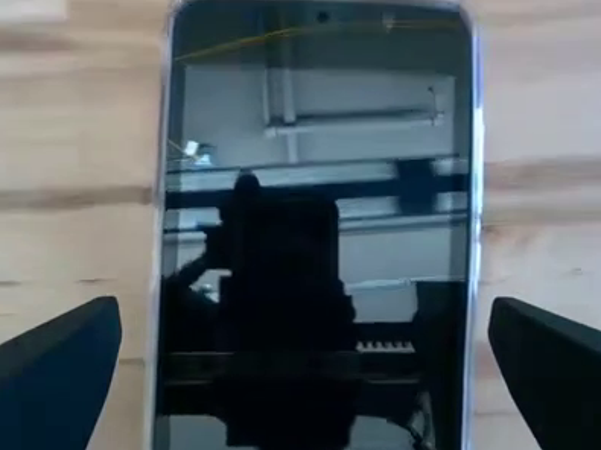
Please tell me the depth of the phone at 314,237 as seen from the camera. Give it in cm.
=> 12.3 cm
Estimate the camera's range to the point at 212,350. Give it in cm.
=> 11.9 cm
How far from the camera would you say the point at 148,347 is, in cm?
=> 12.0 cm
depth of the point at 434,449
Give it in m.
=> 0.122 m
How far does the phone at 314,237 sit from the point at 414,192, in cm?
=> 2.8 cm
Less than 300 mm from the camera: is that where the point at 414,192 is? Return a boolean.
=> True
